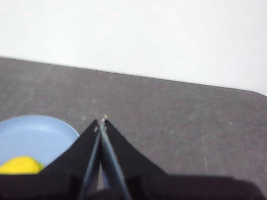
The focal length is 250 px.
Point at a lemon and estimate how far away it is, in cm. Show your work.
Pixel: (19, 166)
Opposite edges: (1, 165), (43, 165)
Apparent size = 43 − 1 = 42 px
Physical size ≈ 6.2 cm
Distance from the camera = focal length × physical size ÷ apparent size = 250 × 6.2 ÷ 42 = 36.9 cm
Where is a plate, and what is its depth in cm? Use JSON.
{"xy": [24, 139], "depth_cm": 49.4}
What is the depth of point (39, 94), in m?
0.66
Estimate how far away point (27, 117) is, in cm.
52.0
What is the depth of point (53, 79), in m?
0.74
